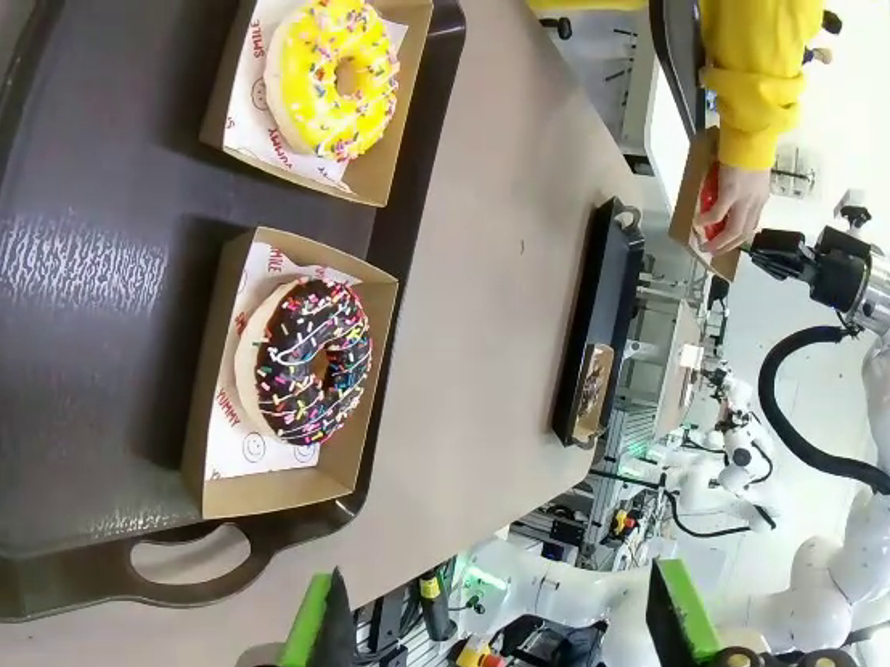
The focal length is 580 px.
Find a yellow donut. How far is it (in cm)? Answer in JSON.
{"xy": [326, 40], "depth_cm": 24.4}
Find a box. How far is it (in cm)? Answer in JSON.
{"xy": [306, 482], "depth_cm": 34.3}
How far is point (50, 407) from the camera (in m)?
0.195
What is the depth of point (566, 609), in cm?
102.2
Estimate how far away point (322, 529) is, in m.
0.367
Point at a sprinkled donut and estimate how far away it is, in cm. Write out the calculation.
Location: (298, 394)
Endpoints: (282, 441), (322, 281)
Size in pixels = √((322 − 282)² + (441 − 281)²) = 165 px
Real size ≈ 8.9 cm
Depth = focal length × real size ÷ size in pixels = 580 × 8.9 ÷ 165 = 31.3 cm
